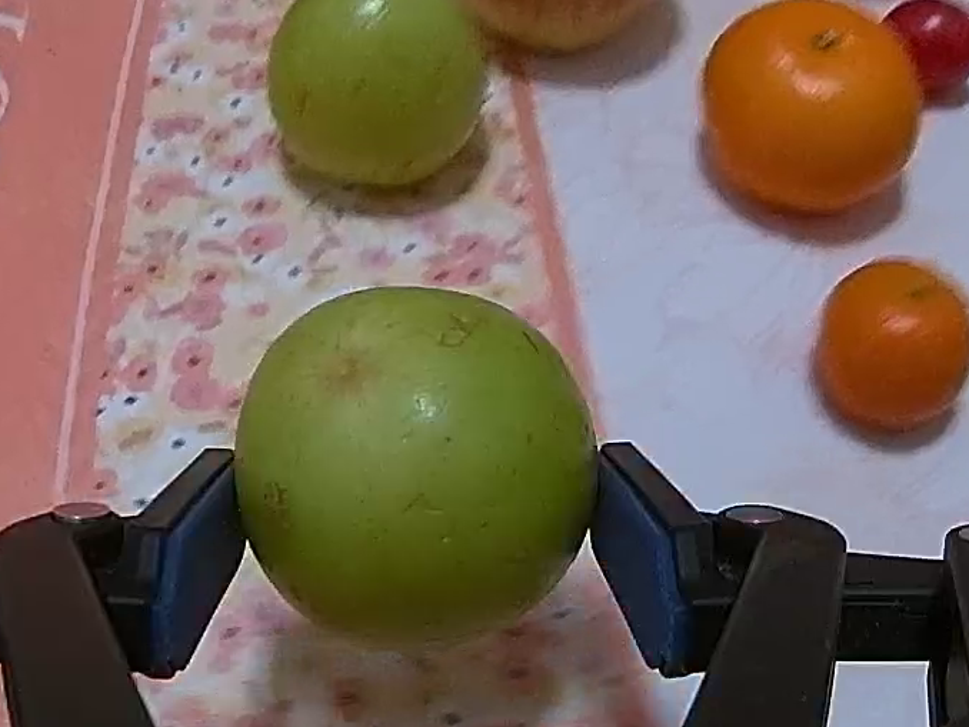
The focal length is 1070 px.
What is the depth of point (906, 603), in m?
0.096
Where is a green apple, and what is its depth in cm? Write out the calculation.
Position in the image: (412, 436)
Endpoints: (236, 467), (595, 467)
Span in the image = 595 - 236 = 359 px
Actual span ≈ 4.6 cm
Depth = focal length × actual span / span in the image = 1070 × 4.6 / 359 = 13.7 cm
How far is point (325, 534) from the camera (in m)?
0.125
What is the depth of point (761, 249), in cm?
25.9
